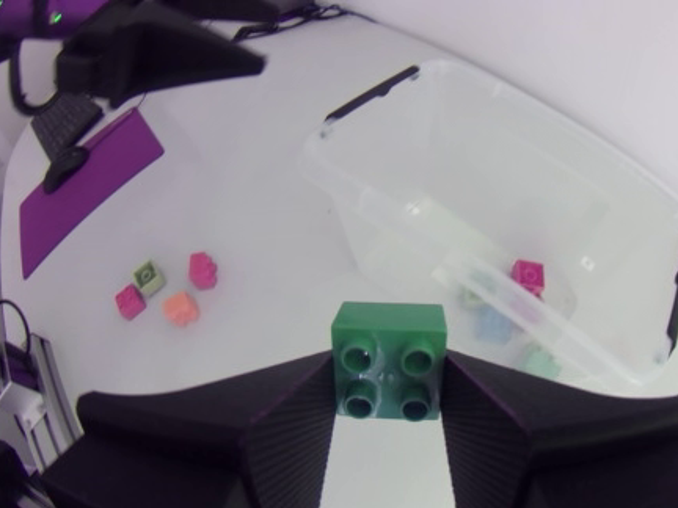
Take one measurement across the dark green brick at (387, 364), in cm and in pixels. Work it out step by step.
Real size ≈ 3.5 cm
Endpoints: (386, 418), (390, 302)
Size in pixels = √((390 − 386)² + (418 − 302)²) = 116 px
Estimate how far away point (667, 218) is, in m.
0.24
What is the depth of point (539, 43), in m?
0.50
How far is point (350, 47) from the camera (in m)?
0.64
